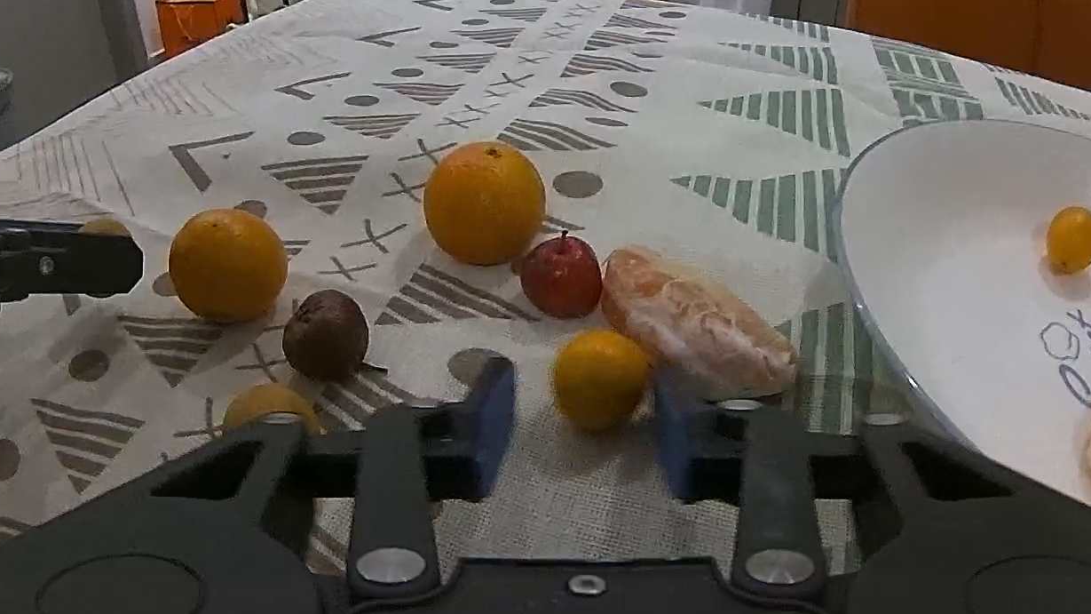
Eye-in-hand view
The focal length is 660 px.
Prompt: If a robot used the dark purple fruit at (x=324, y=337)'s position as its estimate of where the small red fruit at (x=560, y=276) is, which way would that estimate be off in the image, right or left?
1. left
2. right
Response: 1.

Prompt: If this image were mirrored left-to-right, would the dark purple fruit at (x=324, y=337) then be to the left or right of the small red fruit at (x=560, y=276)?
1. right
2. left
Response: 1.

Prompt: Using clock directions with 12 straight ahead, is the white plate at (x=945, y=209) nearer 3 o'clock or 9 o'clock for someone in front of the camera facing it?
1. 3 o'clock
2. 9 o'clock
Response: 2.

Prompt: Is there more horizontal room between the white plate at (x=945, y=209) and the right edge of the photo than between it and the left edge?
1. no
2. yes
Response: 1.

